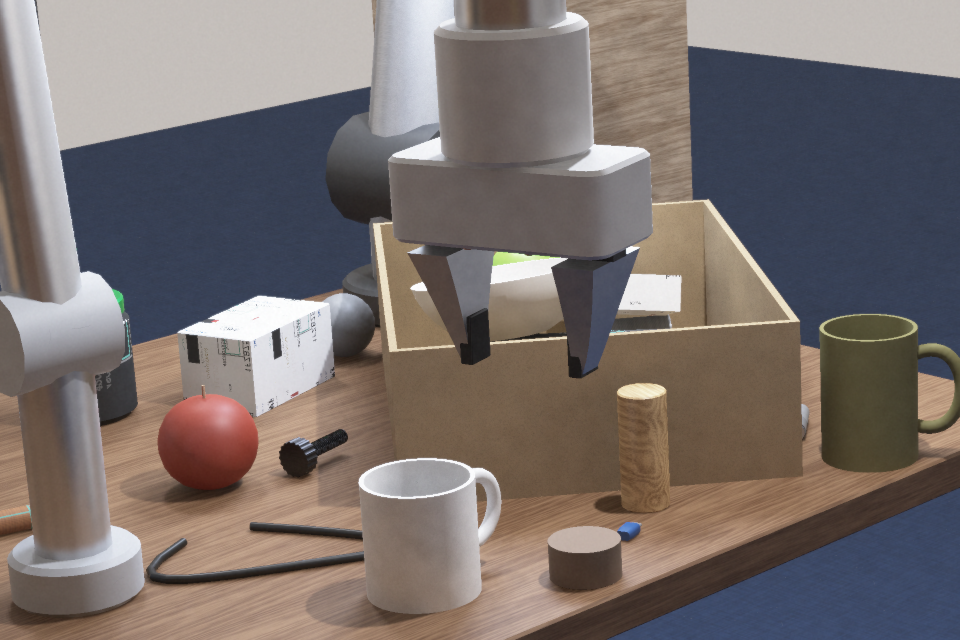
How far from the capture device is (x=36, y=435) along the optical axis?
155.3 cm

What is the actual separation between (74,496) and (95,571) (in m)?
0.052

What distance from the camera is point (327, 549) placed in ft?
5.455

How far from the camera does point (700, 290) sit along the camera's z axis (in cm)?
211.9

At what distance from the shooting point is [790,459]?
1.747 m

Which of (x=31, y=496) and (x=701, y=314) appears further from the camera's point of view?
(x=701, y=314)

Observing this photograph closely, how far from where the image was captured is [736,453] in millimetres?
1743

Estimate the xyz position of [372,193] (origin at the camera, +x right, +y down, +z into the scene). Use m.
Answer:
(-0.099, -0.117, 2.181)

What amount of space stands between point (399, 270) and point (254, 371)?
0.203 m

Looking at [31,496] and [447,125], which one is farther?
[31,496]

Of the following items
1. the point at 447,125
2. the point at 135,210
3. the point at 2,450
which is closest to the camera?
the point at 447,125

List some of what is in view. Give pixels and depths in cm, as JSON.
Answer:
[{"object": "plug", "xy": [629, 530], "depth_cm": 164.5}, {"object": "cap", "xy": [585, 557], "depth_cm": 155.9}]

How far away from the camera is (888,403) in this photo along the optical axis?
1.737 m

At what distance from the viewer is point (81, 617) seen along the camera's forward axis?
1569 millimetres

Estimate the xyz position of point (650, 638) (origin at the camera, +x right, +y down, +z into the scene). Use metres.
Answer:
(0.233, 0.435, 3.220)

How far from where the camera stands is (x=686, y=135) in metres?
3.697

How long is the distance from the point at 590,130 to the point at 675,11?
8.421 feet

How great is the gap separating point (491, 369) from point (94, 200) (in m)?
4.468
